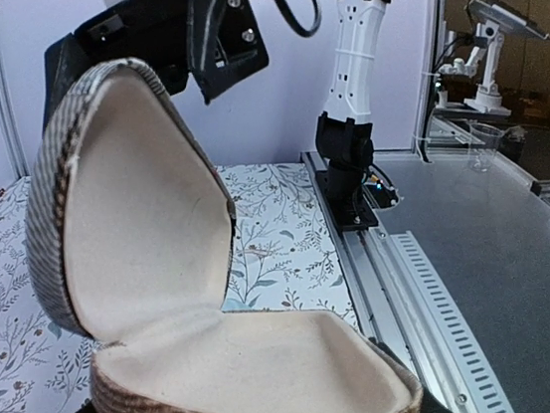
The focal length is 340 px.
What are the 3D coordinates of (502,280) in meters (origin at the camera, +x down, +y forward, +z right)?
(0.106, 0.395, 0.319)

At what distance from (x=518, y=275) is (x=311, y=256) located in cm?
31.1

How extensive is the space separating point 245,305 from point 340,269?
5.41 inches

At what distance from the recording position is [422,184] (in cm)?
64.2

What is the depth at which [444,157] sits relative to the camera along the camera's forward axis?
760 mm

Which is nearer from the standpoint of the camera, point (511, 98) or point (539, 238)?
point (539, 238)

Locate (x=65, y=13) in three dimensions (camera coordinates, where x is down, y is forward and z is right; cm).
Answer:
(-41.8, 55.6, -45.7)

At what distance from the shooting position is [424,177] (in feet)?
2.191

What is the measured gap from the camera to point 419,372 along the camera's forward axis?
294 mm

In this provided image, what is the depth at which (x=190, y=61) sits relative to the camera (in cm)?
11.7

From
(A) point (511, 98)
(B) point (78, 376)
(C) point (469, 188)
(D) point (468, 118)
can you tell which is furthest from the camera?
(A) point (511, 98)

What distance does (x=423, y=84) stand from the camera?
69.6 centimetres

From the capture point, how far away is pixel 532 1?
3.152 m

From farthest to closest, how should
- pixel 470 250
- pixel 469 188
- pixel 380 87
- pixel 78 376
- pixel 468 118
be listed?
pixel 468 118, pixel 380 87, pixel 469 188, pixel 470 250, pixel 78 376

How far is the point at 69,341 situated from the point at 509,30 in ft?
3.417

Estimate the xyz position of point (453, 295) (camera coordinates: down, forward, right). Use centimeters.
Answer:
(11.4, 38.2, 22.6)

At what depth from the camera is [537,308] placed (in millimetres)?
343

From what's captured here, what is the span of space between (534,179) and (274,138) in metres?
0.645

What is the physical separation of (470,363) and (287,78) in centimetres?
61.8

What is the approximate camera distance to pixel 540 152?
9.580 feet

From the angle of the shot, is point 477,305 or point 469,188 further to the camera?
point 469,188

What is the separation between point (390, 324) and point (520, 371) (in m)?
0.164

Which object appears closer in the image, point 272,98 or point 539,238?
point 539,238
